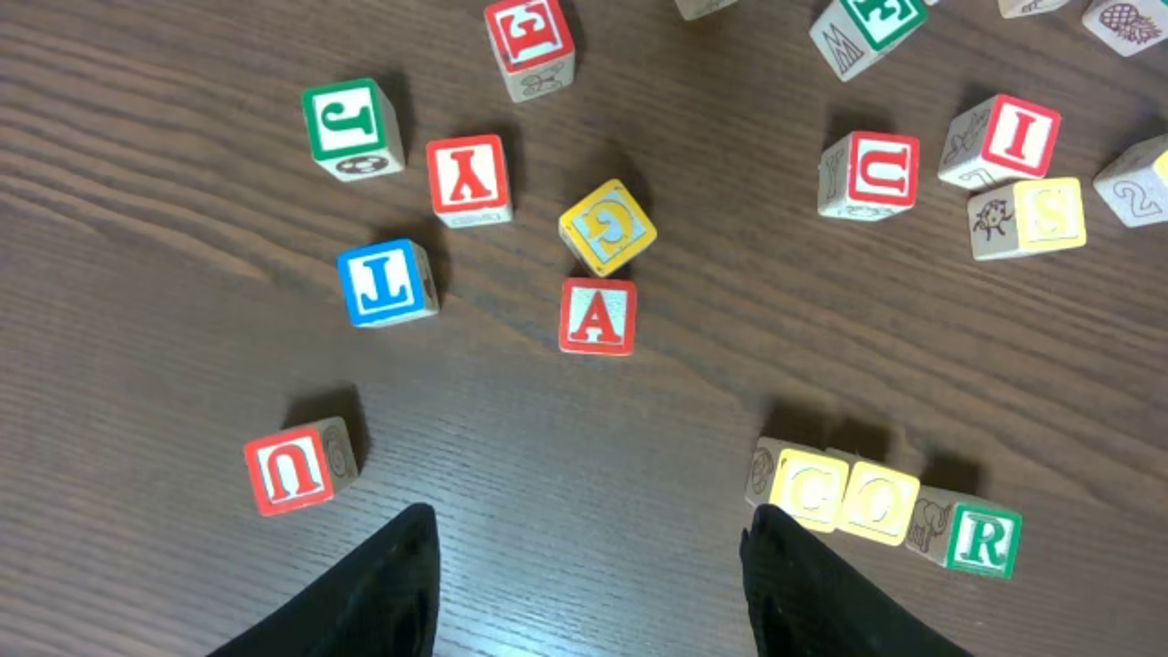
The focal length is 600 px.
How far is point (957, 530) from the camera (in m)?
0.246
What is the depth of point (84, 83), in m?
0.261
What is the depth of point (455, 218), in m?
0.246
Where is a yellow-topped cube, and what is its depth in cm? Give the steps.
Pixel: (606, 227)
Opposite edges: (575, 253), (638, 206)
Size in the image = √((638 − 575)² + (253 − 206)²) = 79 px
Actual size ≈ 3.2 cm
Depth = focal length × actual size / size in the image = 600 × 3.2 / 79 = 24.3 cm
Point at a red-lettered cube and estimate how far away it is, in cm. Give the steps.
Pixel: (468, 163)
Opposite edges: (432, 186), (506, 176)
Size in the image = √((506 − 432)² + (186 − 176)²) = 75 px
Actual size ≈ 3.0 cm
Depth = focal length × actual size / size in the image = 600 × 3.0 / 75 = 24.0 cm
